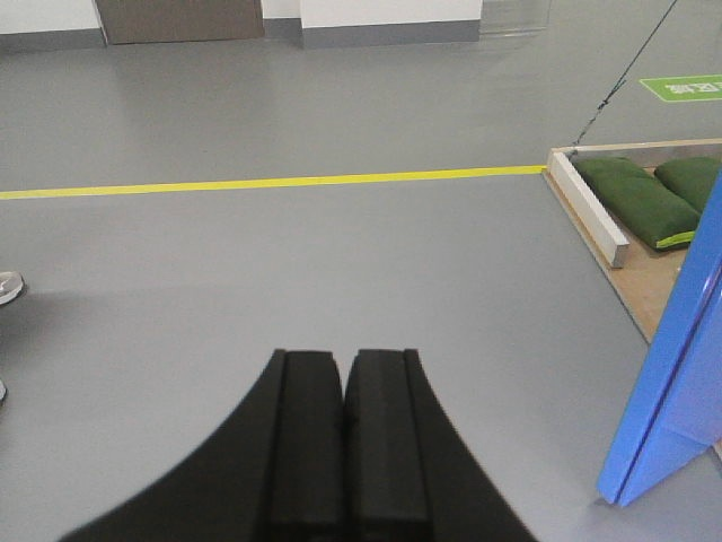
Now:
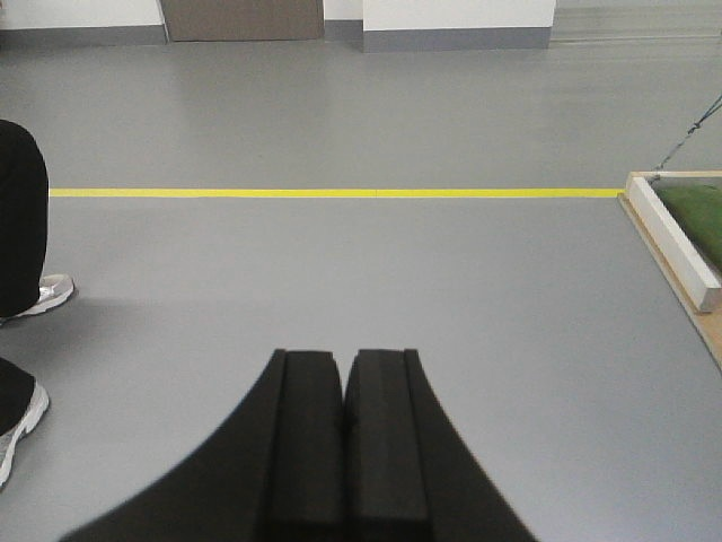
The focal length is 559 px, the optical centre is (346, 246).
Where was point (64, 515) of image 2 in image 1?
[29, 491]
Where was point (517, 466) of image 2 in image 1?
[453, 411]
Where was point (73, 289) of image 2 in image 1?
[23, 285]
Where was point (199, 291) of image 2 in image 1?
[150, 280]
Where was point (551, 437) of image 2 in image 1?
[482, 384]
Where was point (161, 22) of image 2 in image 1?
[99, 25]
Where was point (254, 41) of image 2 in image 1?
[194, 41]
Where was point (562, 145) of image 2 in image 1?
[491, 128]
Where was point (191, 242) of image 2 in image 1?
[140, 234]
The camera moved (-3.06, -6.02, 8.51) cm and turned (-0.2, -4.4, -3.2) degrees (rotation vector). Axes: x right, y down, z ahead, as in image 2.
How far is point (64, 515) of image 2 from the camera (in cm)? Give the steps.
In image 1: (29, 491)
Lens distortion: small
With the camera's turn undone = (29, 491) rotated by (0.2, 4.4, 3.2) degrees = (72, 463)
Disparity in y = 463 - 515 = -52 px
Pixels from centre = 463 - 246 = 217 px
Depth = (focal length · move down - pixels from centre · move ahead) / disparity = (559 · (-6.02) - 217 · 8.51) / (-52) = (-3365.18 - 1846.67) / (-52) = -5211.85 / (-52) = 100.2 cm
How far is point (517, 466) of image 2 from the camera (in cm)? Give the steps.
In image 1: (453, 411)
Lens distortion: small
With the camera's turn undone = (453, 411) rotated by (0.2, 4.4, 3.2) degrees = (489, 419)
Disparity in y = 419 - 466 = -47 px
Pixels from centre = 419 - 246 = 173 px
Depth = (focal length · move down - pixels from centre · move ahead) / disparity = (559 · (-6.02) - 173 · 8.51) / (-47) = (-3365.18 - 1472.23) / (-47) = -4837.41 / (-47) = 102.9 cm
